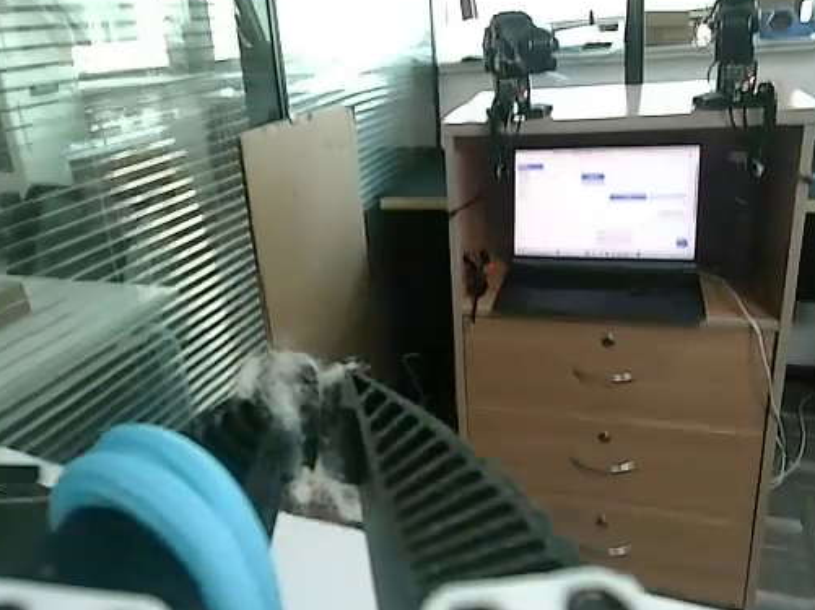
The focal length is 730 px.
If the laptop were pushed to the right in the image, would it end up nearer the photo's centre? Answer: No
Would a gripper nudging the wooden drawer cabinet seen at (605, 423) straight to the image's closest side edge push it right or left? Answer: Right
